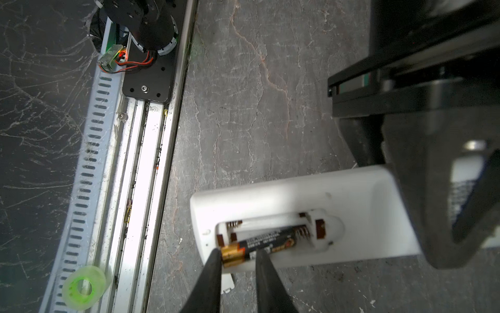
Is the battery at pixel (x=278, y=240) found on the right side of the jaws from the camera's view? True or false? True.
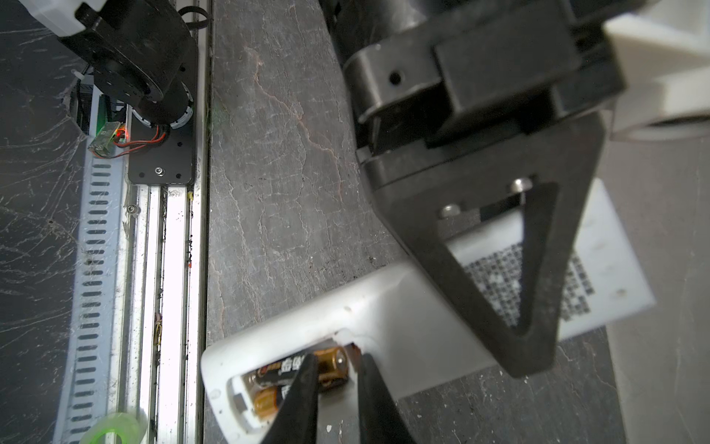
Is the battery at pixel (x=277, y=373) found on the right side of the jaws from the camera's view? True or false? False.
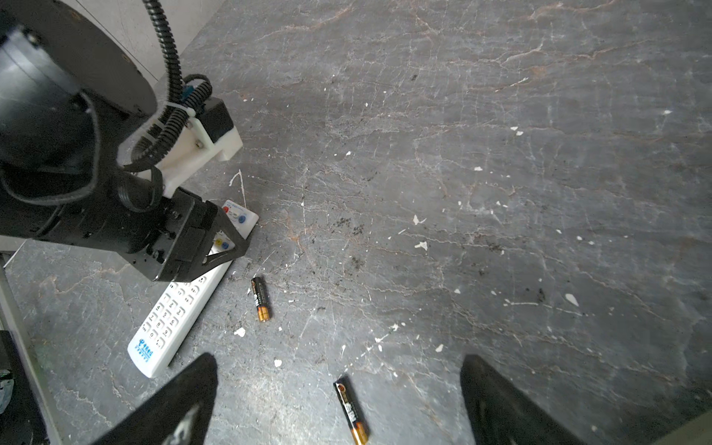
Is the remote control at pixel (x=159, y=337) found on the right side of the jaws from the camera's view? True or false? False.
